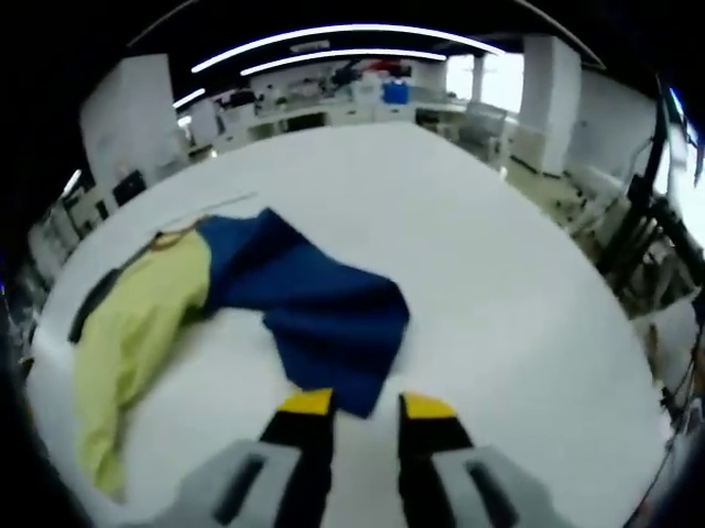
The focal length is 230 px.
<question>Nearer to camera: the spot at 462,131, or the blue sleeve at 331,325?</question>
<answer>blue sleeve at 331,325</answer>
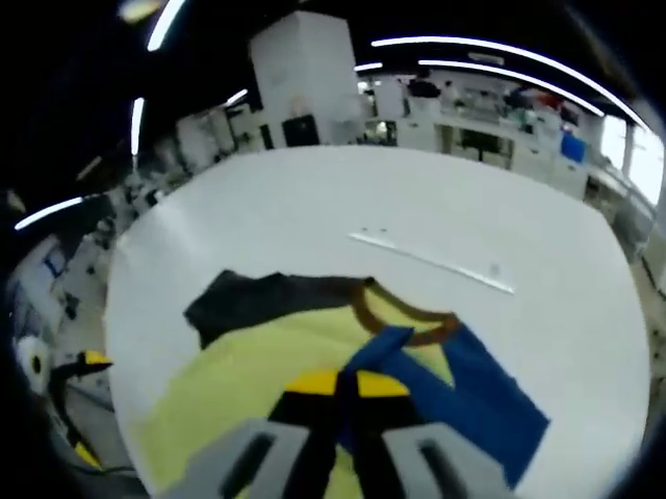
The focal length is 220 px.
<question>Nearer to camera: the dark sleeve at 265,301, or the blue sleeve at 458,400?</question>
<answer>blue sleeve</answer>
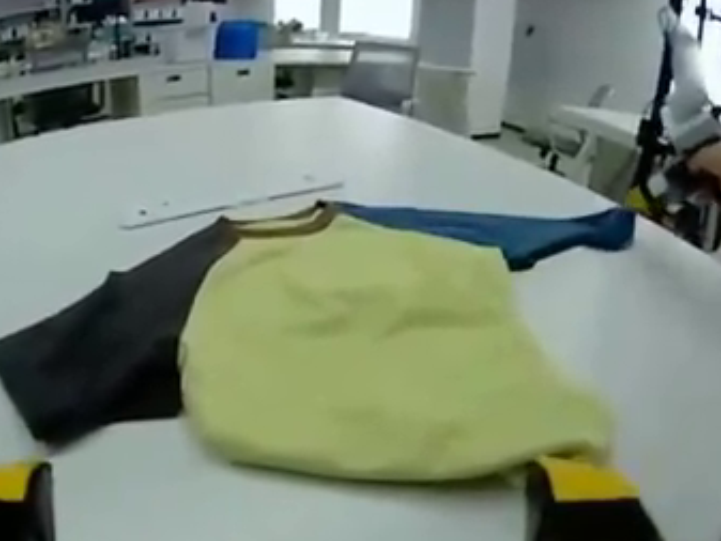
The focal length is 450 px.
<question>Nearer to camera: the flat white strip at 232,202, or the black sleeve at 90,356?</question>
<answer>black sleeve</answer>
